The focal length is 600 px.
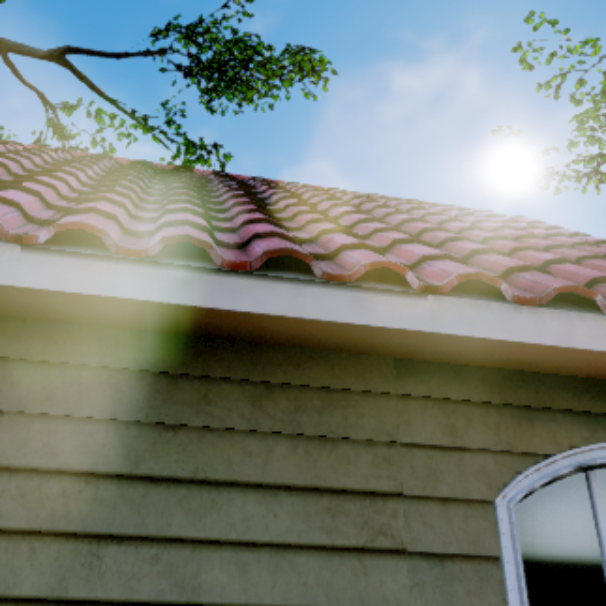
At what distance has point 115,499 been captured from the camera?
291cm

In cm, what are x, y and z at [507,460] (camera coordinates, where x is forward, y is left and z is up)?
(351, -109, -81)

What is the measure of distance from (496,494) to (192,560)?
1596 mm

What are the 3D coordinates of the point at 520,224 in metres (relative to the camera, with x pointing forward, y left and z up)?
(6.70, -2.36, 0.91)

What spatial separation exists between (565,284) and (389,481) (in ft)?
4.56

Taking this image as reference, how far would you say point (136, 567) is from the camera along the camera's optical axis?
9.36 ft

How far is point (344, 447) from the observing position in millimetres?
3286

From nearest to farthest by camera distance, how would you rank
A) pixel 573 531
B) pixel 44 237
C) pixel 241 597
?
pixel 44 237 < pixel 241 597 < pixel 573 531

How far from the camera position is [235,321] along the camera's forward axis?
3.01m

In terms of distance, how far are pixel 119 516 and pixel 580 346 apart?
2.44 m

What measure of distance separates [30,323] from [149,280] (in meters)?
0.76

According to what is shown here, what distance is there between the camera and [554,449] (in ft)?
11.8

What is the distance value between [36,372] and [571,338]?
2.73 metres

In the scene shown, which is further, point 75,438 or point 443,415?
point 443,415

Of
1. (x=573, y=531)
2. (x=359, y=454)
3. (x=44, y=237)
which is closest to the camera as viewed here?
(x=44, y=237)

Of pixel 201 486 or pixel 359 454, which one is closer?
pixel 201 486

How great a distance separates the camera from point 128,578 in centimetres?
283

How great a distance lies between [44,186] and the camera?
12.4ft

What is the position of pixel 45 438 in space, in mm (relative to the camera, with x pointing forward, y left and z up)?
(2909, 1230, -622)

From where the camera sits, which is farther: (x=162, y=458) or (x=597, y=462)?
(x=597, y=462)

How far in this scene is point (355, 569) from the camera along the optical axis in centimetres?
311

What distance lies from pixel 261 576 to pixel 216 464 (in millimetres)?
525

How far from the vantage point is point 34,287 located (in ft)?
8.65
